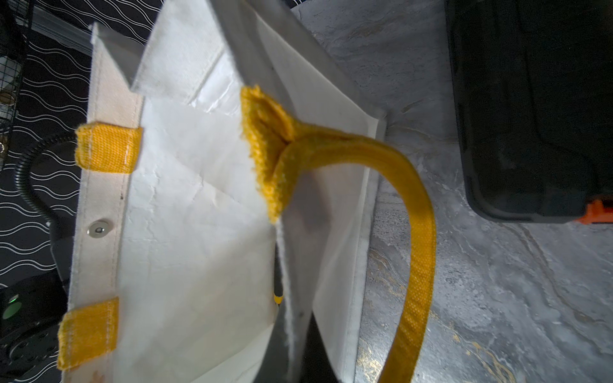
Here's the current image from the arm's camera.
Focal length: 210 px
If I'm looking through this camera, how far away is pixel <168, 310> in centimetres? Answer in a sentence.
The estimated depth of pixel <168, 310> from the camera is 23.1 centimetres.
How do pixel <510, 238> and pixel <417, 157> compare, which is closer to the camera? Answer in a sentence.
When pixel <510, 238> and pixel <417, 157> are compared by distance to the camera, the closer is pixel <510, 238>.
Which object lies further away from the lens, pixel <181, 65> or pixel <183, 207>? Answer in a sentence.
Ranking pixel <181, 65> and pixel <183, 207> by depth, the farther comes out as pixel <183, 207>.
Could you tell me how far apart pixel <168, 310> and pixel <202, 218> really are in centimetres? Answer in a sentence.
The direct distance between pixel <168, 310> and pixel <202, 218> works out to 9.7 centimetres.
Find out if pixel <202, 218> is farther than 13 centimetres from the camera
Yes
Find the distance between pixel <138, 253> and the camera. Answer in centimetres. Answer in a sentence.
In this image, the depth of pixel <138, 253> is roughly 20.7 centimetres.
